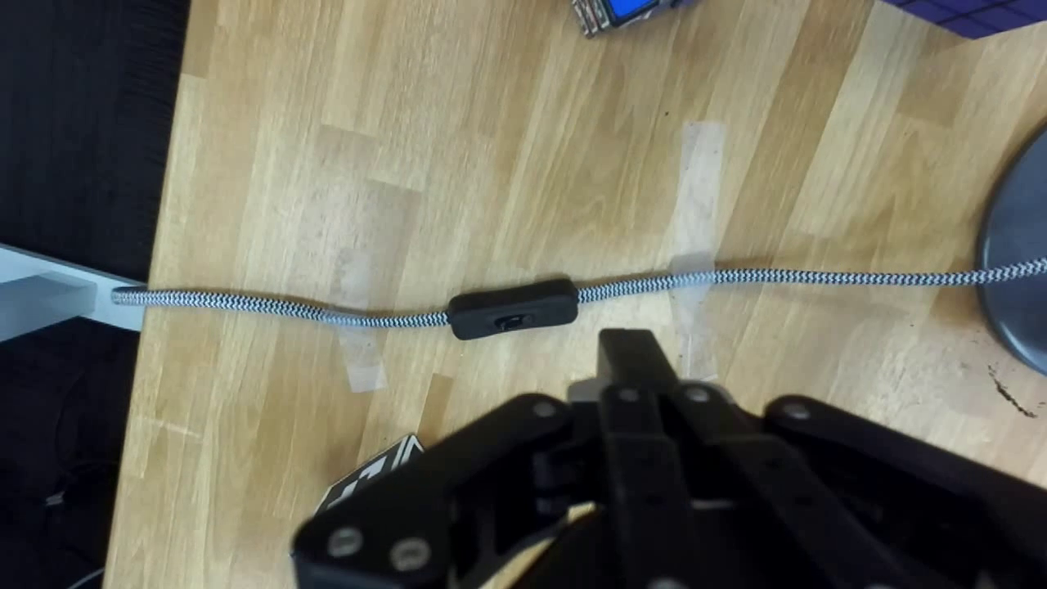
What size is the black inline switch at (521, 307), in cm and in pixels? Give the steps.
Actual span: about 5.7 cm
Edges: (449, 319), (577, 298)
Span in the image = sqrt((577 - 449)^2 + (319 - 298)^2) = 130 px
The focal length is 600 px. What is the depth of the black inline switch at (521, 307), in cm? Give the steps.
Distance = focal length * actual span / span in the image = 600 * 5.7 / 130 = 26.3 cm
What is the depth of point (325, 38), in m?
0.260
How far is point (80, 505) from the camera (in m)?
1.072
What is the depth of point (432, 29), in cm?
25.8
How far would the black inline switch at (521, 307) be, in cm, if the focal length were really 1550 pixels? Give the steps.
Distance = focal length * actual span / span in the image = 1550 * 5.7 / 130 = 68.0 cm
